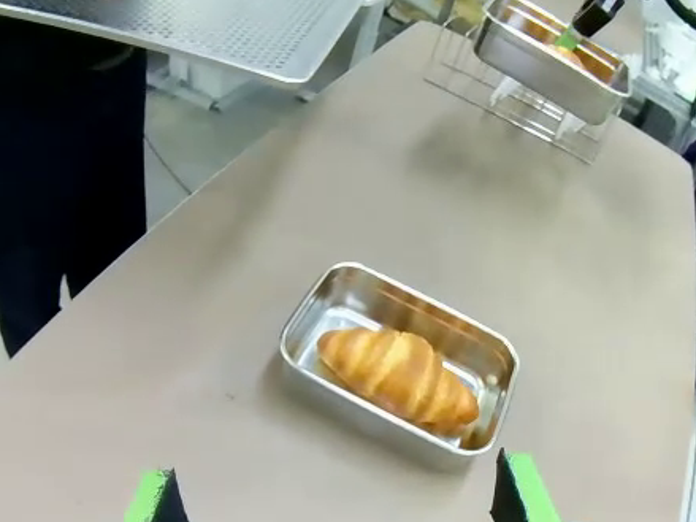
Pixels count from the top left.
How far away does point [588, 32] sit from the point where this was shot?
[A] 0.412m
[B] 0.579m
[B] 0.579m
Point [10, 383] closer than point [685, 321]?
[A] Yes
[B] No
[A] Yes
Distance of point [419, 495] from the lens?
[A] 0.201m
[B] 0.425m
[B] 0.425m
